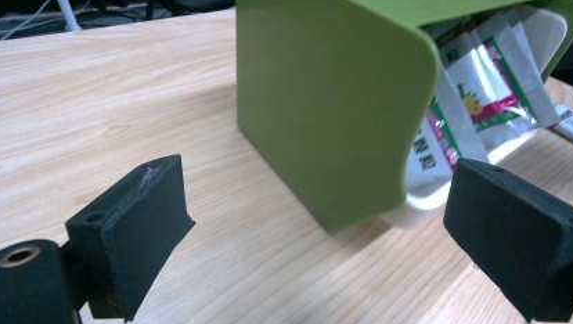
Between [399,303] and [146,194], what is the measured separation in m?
0.150

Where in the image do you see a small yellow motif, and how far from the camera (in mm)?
(472, 100), 175 mm

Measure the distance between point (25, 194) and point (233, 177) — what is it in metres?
0.128

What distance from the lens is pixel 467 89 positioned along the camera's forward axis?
0.176 metres

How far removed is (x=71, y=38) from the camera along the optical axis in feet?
1.061

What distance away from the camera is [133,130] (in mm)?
235

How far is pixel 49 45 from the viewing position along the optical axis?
309 mm

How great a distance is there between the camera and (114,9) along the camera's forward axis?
1.815 metres

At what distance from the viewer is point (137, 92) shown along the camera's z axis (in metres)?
0.270

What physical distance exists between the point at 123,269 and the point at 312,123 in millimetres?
116

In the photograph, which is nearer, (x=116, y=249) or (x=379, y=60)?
(x=116, y=249)

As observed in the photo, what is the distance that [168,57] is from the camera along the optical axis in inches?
12.45

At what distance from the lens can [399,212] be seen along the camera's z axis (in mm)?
137

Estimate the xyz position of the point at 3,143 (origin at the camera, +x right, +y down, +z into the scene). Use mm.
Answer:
(-201, -13, 213)

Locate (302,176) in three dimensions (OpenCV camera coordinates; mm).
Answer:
(10, 9, 188)

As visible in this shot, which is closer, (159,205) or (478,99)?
(159,205)

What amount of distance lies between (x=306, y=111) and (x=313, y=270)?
0.090 metres
